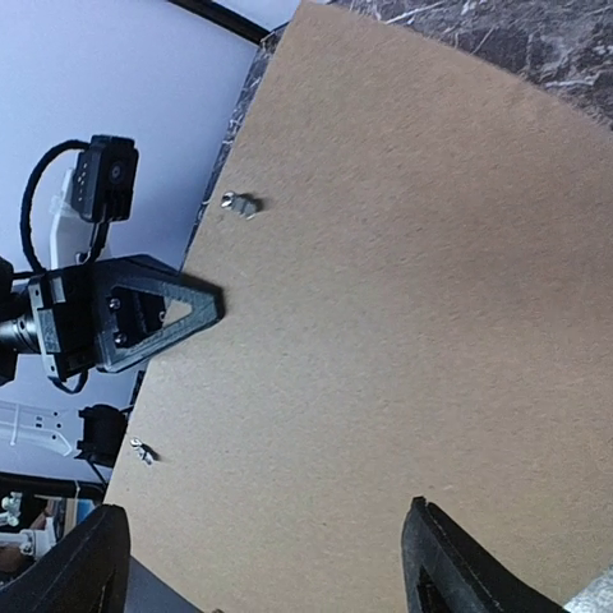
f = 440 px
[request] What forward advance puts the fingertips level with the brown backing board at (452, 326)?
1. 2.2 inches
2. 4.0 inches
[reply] 2.
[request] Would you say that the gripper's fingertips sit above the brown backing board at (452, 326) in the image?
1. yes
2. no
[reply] 2.
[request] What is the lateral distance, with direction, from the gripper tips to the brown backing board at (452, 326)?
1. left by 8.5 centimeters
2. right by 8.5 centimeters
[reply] 2.
